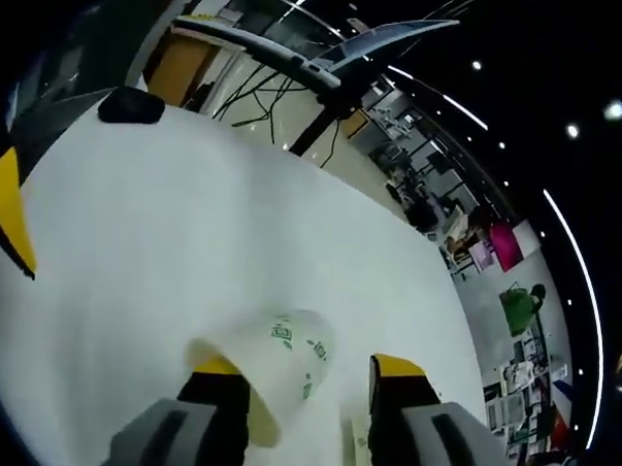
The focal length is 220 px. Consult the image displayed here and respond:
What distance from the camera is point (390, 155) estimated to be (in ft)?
15.063

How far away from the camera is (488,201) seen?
3692 millimetres

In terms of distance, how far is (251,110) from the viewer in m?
2.141

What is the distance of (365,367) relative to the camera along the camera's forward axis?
21.4cm

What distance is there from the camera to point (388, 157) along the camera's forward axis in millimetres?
4590

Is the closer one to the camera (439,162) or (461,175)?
(439,162)

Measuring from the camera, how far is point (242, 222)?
22.0 centimetres

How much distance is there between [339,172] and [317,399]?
2744 mm

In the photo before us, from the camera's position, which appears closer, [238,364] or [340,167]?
[238,364]

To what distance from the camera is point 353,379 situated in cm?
19.2

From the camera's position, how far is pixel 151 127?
19.7cm

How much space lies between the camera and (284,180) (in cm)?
32.2

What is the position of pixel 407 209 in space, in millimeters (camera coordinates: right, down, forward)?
(1800, -458, 3753)

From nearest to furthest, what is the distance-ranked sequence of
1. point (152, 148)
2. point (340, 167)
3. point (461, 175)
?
point (152, 148)
point (340, 167)
point (461, 175)

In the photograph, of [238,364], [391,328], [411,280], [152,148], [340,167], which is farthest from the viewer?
[340,167]

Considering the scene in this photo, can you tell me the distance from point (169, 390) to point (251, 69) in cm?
407.9

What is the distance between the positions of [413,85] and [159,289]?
20.551ft

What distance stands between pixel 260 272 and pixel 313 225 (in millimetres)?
127

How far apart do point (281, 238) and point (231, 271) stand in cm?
8.0

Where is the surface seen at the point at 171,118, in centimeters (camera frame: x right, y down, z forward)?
(-19.6, -17.0, 23.1)

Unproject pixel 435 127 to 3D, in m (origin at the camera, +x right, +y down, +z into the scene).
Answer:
(3.178, -2.795, 4.435)

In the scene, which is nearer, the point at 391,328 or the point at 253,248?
the point at 253,248

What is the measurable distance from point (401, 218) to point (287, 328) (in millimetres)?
3724
